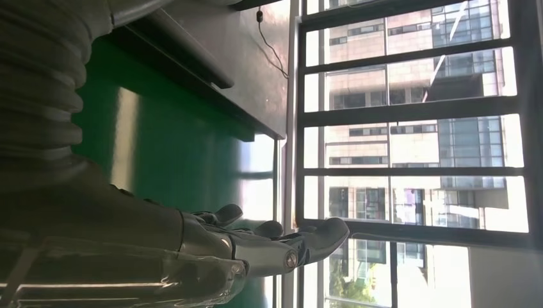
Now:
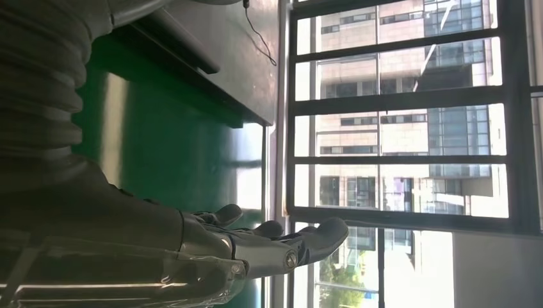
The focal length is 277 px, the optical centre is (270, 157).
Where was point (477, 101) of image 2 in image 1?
[489, 112]
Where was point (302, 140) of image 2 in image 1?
[311, 151]
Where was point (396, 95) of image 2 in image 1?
[405, 106]
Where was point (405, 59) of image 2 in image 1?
[413, 70]
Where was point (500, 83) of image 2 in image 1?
[514, 93]
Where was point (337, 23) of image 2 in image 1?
[344, 35]
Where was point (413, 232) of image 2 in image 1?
[425, 246]
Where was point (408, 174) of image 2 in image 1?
[418, 185]
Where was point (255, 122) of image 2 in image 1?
[267, 135]
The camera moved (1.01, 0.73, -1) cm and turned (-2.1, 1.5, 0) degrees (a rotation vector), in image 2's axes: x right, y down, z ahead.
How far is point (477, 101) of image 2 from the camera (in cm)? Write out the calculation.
Same point in image 1: (489, 112)
Lens distortion: small
With the camera's turn undone = (489, 112) rotated by (2.1, -1.5, 0) degrees = (479, 103)
Shift in x = 479 - 477 = 2 px, too small to triangulate
Depth by eye ≈ 201.6 cm
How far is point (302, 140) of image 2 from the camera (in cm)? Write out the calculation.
Same point in image 1: (311, 151)
Lens distortion: small
With the camera's turn undone = (311, 151) rotated by (2.1, -1.5, 0) degrees = (304, 141)
Shift in x = 304 - 302 = 2 px, too small to triangulate
Depth by eye ≈ 260.9 cm
